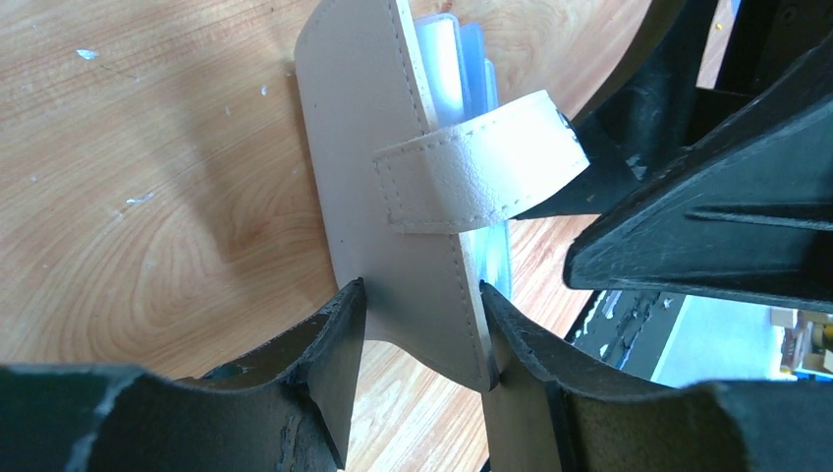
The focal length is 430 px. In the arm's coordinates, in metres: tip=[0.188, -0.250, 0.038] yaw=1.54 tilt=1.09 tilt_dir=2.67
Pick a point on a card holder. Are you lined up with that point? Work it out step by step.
Card holder: pixel (426, 179)
Where the gripper would land if lowered straight down: (369, 284)
Offset right in the image ≈ -0.030 m (measured in the arm's xy plane; from this camera angle, the point appears right of the landing spot)
Offset up in the image ≈ 0.030 m
Image right, in the arm's axes = (cos(yaw), sin(yaw)) = (cos(1.54), sin(1.54)) = (0.031, 1.000)
Image up, in the arm's axes = (-sin(yaw), cos(yaw)) = (-1.000, 0.031)
Move = offset right * image right + offset up * image up = -0.030 * (0.031, 1.000) + 0.030 * (-1.000, 0.031) = (-0.031, -0.029) m
Goal = tip + move = (0.188, -0.250) + (-0.031, -0.029) = (0.157, -0.279) m
Length of the move = sqrt((-0.031)^2 + (-0.029)^2) = 0.042 m
Lined up (within 0.02 m)? 0.042 >= 0.02, so no
